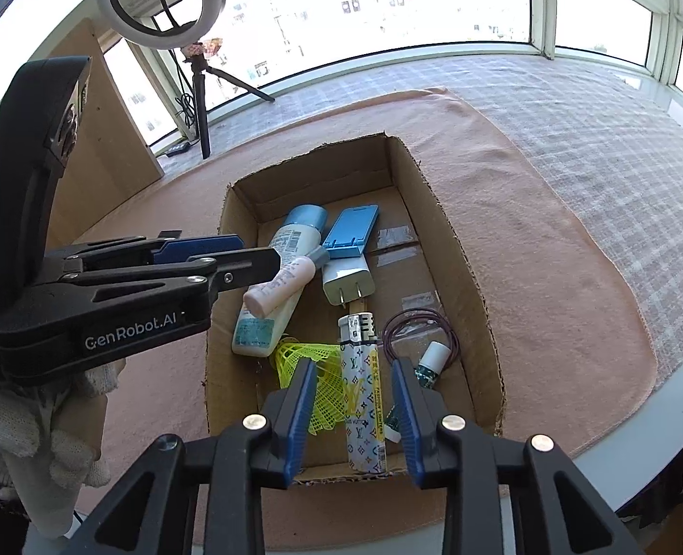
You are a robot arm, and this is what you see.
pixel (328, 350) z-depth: 175 mm
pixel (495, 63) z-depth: 458 mm
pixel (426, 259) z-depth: 240 mm
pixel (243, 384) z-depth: 198 mm
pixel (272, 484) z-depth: 61 mm
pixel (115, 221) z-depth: 458 mm
